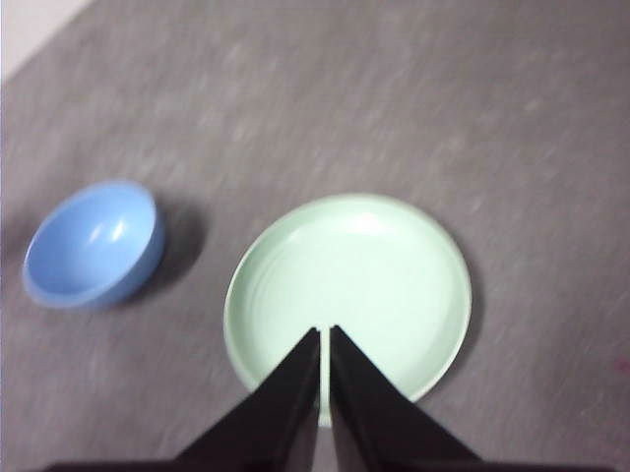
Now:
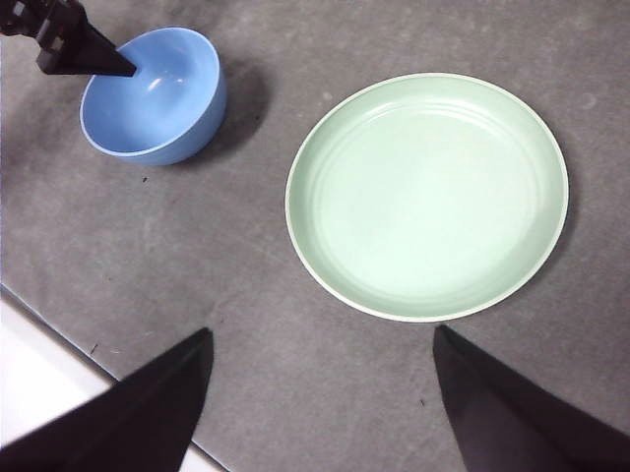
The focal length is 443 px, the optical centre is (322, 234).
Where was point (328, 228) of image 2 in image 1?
[269, 343]
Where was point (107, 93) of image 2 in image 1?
[50, 250]
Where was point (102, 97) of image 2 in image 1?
[46, 254]
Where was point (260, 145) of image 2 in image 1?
[200, 274]
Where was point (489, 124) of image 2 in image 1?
[397, 232]
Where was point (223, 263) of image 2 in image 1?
[170, 394]
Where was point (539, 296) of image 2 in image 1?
[466, 378]
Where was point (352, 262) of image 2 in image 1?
hidden
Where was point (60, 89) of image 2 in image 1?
[4, 246]
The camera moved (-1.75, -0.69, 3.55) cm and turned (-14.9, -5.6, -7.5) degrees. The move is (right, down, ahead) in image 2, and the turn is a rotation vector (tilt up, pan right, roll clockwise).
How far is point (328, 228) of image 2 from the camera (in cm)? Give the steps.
Match in image 1: (269, 343)
Lens distortion: small
With the camera's turn undone = (269, 343) rotated by (14.9, 5.6, 7.5) degrees = (308, 221)
Disparity in x = 308 - 328 = -20 px
Pixels from centre = 308 - 322 = -14 px
Depth = (focal length * move right - pixels from centre * move ahead) / disparity = (443 * (-1.75) - (-14) * 3.55) / (-20) = (-775.25 - (-49.7)) / (-20) = -725.55 / (-20) = 36.3 cm
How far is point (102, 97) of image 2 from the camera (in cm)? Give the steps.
Match in image 1: (46, 254)
Lens distortion: small
With the camera's turn undone = (46, 254) rotated by (14.9, 5.6, 7.5) degrees = (102, 106)
Disparity in y = 106 - 97 = 9 px, too small to triangulate
Estimated depth: about 42.2 cm
